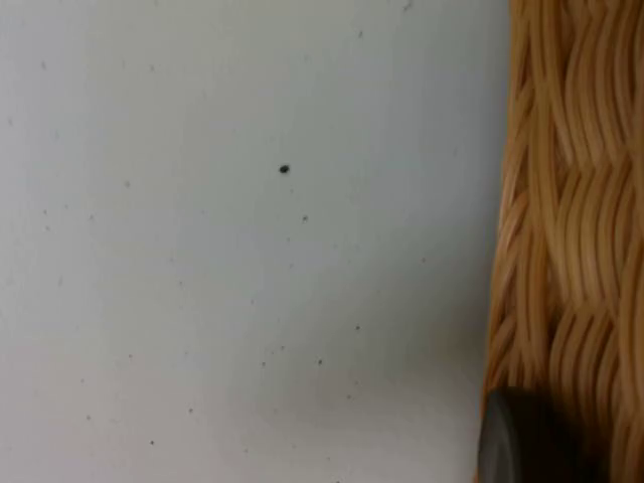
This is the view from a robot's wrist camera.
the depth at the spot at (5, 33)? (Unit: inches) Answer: Roughly 4.9 inches.
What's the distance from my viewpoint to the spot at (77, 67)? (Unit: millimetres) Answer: Roughly 127 millimetres.
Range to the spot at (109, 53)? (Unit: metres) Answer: Roughly 0.128 metres.
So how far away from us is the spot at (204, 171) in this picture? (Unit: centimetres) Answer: Roughly 13.5 centimetres.
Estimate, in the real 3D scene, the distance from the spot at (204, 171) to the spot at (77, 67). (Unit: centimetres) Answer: Roughly 3.2 centimetres.
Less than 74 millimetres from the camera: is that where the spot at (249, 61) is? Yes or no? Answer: No.
